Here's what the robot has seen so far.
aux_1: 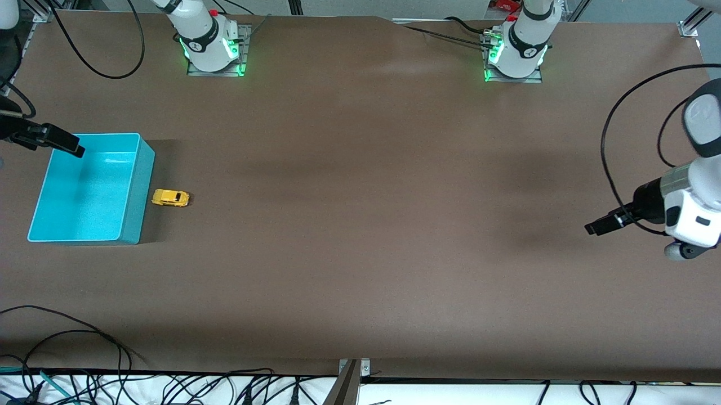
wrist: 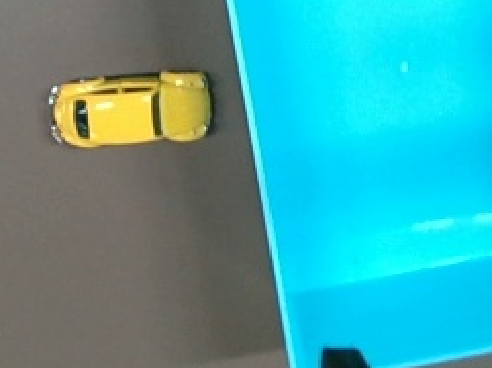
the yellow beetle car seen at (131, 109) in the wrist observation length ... 110 millimetres
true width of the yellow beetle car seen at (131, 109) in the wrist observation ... 45 millimetres
